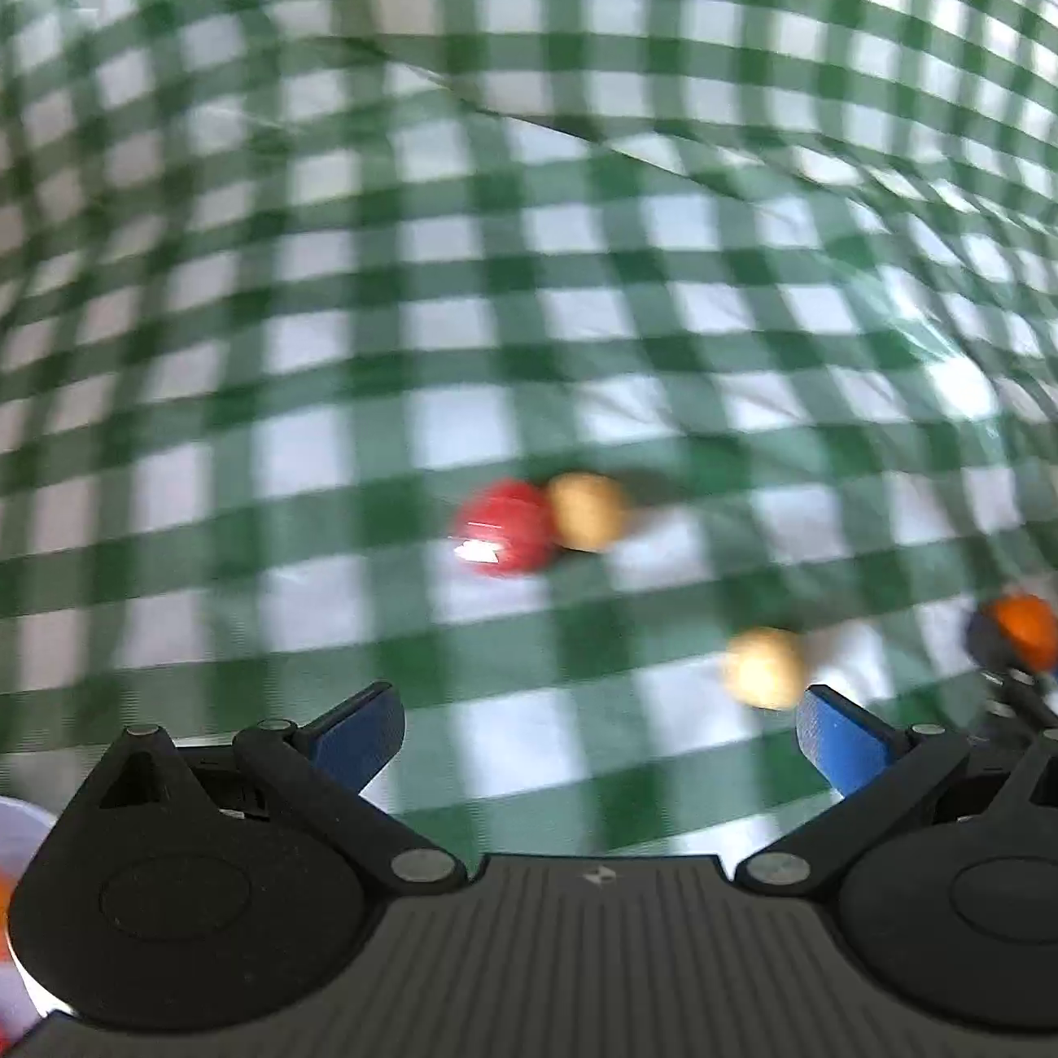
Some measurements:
will need to grip the red fruit located at (506, 523), how wide is it
Give it in centimetres. Just the number. -> 3.2
Could you tell me whether the small tan fruit located at (764, 670) would fit into a gap 1.7 cm wide? -> No
